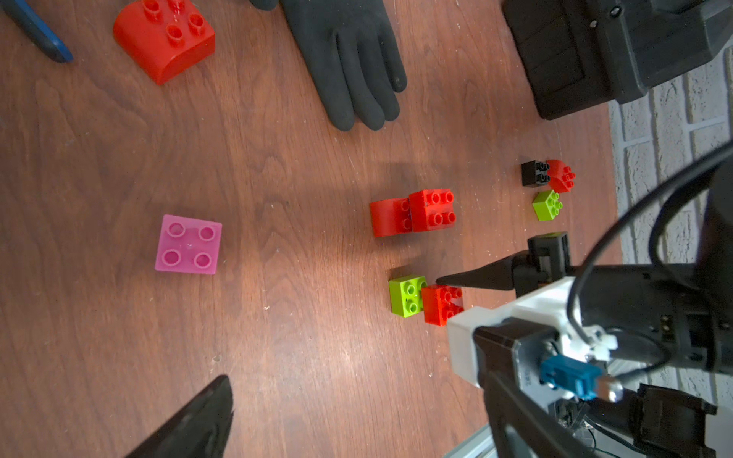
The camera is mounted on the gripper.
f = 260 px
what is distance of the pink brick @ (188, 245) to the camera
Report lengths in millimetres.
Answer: About 160 mm.
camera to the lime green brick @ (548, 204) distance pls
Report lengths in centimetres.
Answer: I'd estimate 38.8 cm.
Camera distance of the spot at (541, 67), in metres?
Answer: About 0.388 m from the camera.
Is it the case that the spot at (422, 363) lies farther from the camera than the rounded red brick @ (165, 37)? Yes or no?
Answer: Yes.
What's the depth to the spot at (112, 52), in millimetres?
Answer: Close to 159 mm.
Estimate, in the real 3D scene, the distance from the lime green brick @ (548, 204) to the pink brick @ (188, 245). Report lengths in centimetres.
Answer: I get 45.4 cm.
